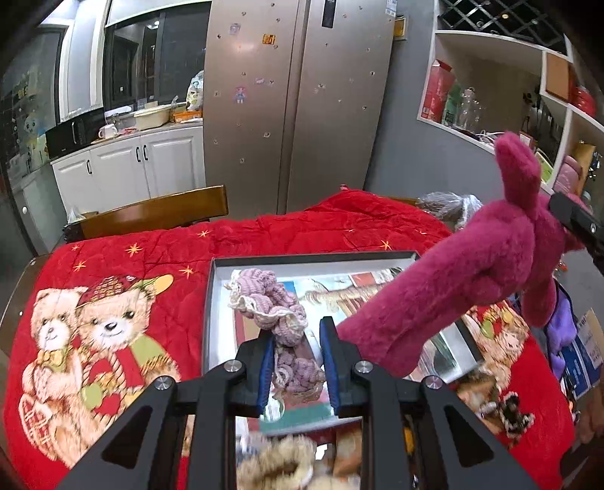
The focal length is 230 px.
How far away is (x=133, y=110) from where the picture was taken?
1.20m

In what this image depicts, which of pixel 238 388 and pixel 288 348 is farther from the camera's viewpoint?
pixel 288 348

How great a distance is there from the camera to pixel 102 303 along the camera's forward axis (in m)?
0.24

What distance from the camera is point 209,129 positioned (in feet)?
2.94

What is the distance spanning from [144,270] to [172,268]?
4.9 cm

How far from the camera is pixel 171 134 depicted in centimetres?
116.3

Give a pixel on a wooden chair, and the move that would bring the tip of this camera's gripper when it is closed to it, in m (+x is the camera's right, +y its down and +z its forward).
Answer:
(159, 211), offset (-0.326, -0.148, 0.339)

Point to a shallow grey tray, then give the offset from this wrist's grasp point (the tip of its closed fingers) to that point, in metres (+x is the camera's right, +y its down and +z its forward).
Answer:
(217, 302), offset (-0.096, 0.017, 0.136)

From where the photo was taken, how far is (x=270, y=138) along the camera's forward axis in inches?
39.51

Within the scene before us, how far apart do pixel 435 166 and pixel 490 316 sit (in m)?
0.79

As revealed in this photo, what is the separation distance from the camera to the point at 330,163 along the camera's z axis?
116.1 centimetres

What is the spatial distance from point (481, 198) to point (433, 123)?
1.327ft

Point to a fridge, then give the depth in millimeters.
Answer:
(295,106), 920 millimeters

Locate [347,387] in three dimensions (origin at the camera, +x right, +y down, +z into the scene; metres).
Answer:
(0.018, 0.045, 0.071)

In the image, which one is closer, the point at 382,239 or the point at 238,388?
the point at 238,388

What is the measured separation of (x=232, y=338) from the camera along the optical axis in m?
0.24

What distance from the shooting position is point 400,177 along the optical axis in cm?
106.2

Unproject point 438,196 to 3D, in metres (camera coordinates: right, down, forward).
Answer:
(0.434, -0.196, 0.600)

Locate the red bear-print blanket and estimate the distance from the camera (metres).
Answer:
(113, 302), 0.247 metres

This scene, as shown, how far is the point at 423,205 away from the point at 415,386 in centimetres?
68.0

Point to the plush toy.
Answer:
(472, 271)

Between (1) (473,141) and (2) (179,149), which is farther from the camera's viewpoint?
(2) (179,149)
